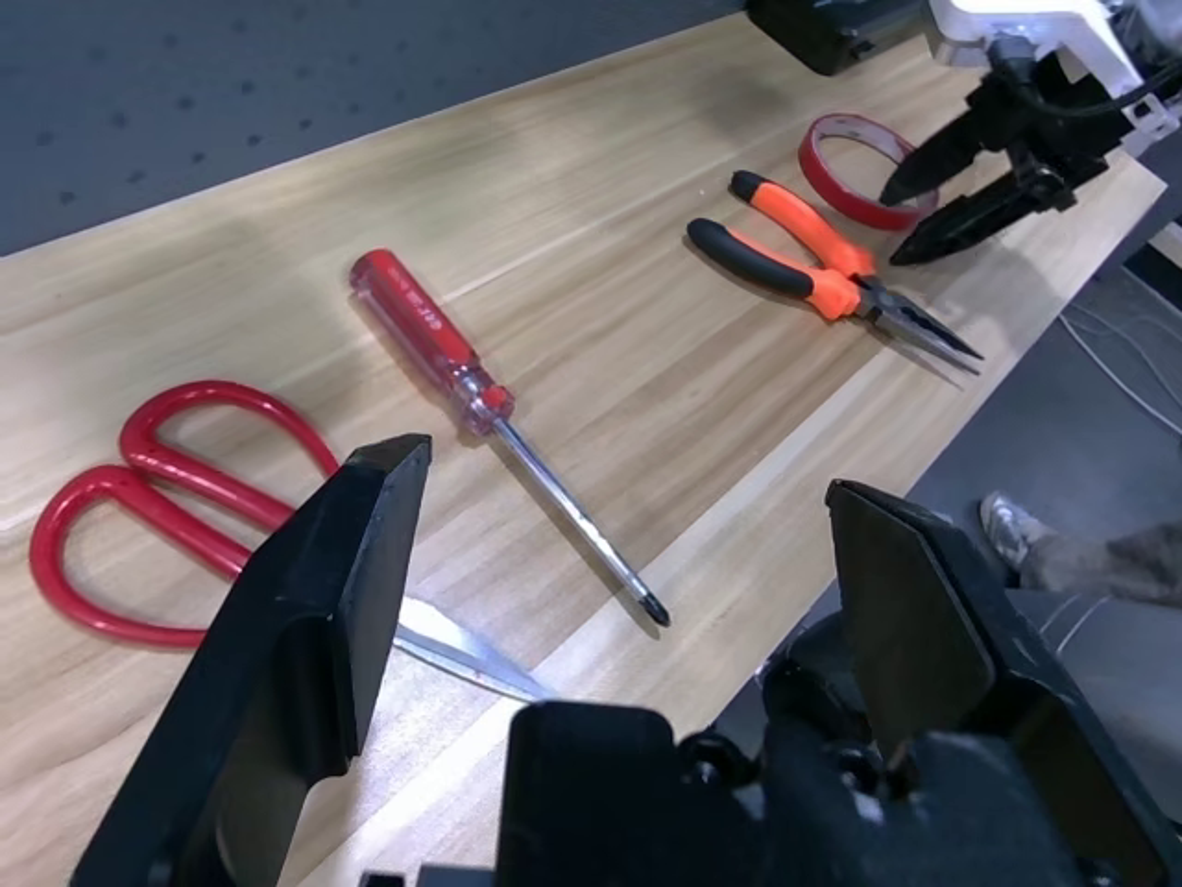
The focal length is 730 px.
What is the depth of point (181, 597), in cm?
23.8
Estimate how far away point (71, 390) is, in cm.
26.4
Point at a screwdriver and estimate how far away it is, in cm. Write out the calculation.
Location: (388, 291)
Edges: (360, 257), (668, 624)
Apparent size = √((668 - 360)² + (624 - 257)²) = 479 px
True size ≈ 18.4 cm
Distance from the camera = focal length × true size / apparent size = 730 × 18.4 / 479 = 28.0 cm
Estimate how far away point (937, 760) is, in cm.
6.6
